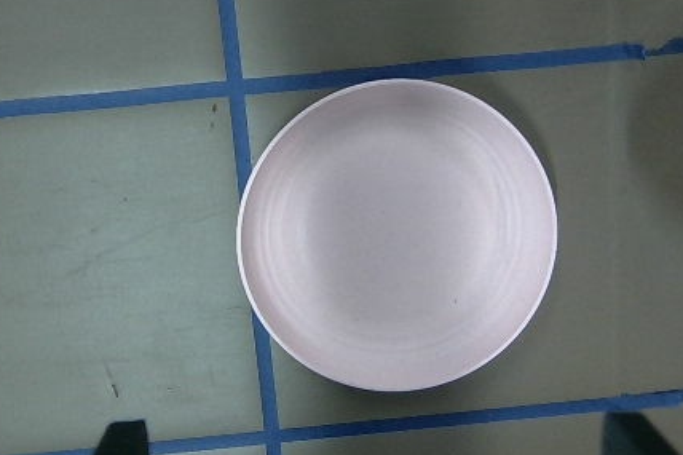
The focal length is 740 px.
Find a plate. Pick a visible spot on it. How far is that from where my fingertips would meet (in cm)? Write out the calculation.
Where the fingertips would meet: pixel (369, 435), depth ≈ 16.0 cm
Plate: pixel (398, 216), depth ≈ 48.1 cm
Forward = object depth - fingertip depth = 48.1 - 16.0 = 32.1 cm
Right of the fingertips ≈ 4.2 cm
Down from the fingertips ≈ -2.6 cm
Distance = √(forward² + right² + down²) = √(32.1² + 4.2² + (-2.6)²) = 32.5 cm
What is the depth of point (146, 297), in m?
0.490
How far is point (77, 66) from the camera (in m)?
0.463
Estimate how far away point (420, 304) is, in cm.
49.1
